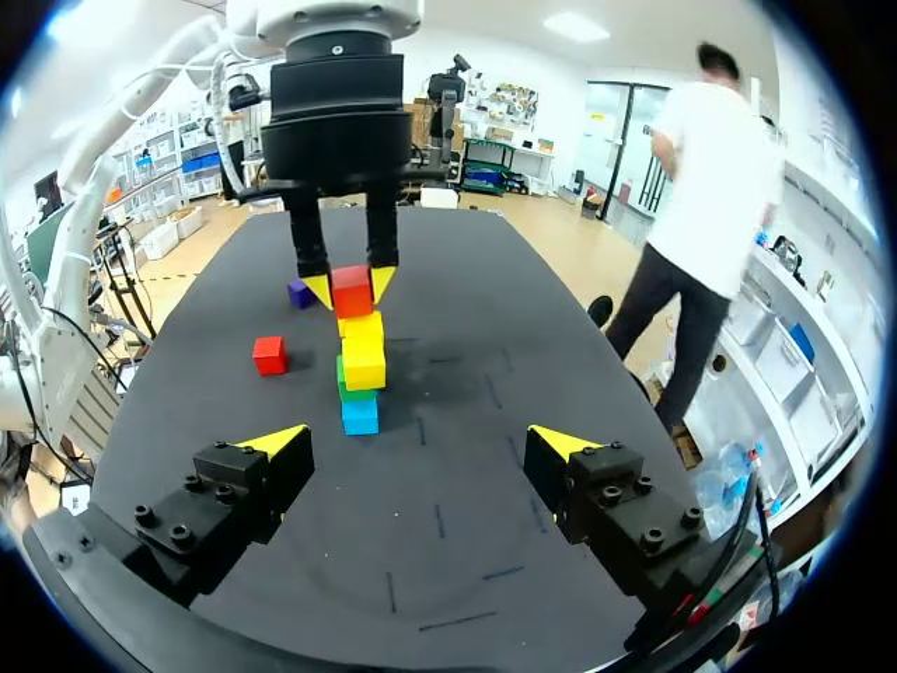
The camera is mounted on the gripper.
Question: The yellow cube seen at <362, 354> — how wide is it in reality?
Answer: 2.9 cm.

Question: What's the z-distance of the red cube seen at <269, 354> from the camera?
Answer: 27.5 cm.

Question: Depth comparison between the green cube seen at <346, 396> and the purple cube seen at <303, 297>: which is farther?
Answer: The purple cube.

